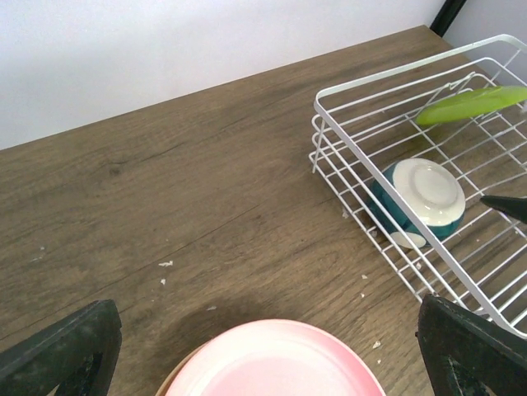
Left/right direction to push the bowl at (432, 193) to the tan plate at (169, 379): left.
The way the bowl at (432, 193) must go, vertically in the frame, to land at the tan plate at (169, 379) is down.
